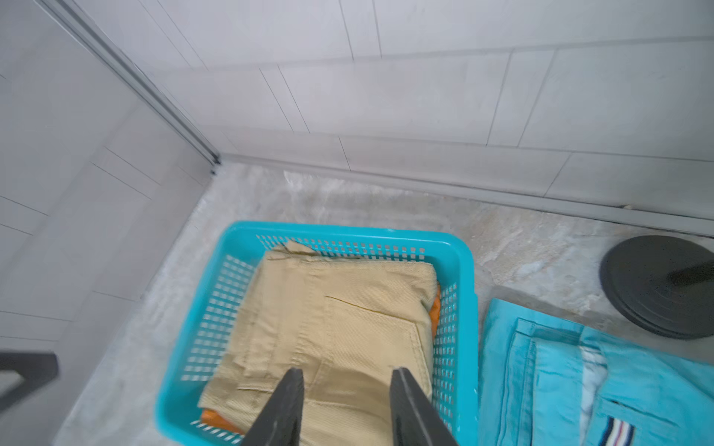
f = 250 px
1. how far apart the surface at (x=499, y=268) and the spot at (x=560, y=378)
Approx. 12.8cm.
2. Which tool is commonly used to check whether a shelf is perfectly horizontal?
A spirit level
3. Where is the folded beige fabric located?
Inside the turquoise basket
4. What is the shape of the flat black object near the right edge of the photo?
The flat black object is round, like a disc.
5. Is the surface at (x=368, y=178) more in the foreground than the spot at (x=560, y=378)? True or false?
False.
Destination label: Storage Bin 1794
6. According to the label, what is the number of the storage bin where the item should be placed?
1794
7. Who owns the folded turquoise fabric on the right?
The photo cannot show that
